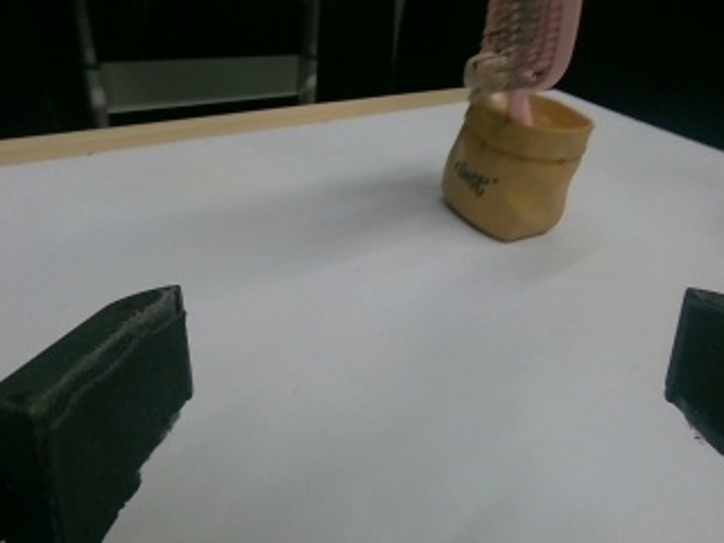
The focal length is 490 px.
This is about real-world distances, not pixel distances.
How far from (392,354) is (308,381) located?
0.042 metres

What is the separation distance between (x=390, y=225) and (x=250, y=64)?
1.581 meters

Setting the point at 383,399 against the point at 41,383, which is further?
the point at 383,399

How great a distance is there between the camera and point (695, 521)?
173mm

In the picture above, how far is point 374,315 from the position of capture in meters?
0.246

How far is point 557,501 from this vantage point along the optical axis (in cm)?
17.4

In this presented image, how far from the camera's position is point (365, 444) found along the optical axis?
18.6 cm

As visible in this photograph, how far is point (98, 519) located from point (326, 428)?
0.129 m

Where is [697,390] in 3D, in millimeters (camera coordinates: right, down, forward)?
(57, 20, 80)

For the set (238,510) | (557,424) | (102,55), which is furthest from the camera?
(102,55)

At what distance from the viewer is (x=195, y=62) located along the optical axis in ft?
5.184

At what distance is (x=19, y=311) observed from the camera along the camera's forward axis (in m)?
0.222

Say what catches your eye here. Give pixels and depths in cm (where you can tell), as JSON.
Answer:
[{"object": "pouch", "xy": [516, 170], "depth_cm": 28.8}, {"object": "brush", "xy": [526, 39]}]

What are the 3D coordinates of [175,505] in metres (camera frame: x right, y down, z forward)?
(-0.060, 0.076, 0.160)

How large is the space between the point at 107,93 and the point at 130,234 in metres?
1.431

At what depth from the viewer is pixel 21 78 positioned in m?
1.159

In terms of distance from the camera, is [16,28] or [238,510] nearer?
[238,510]

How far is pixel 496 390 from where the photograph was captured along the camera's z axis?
8.46 inches
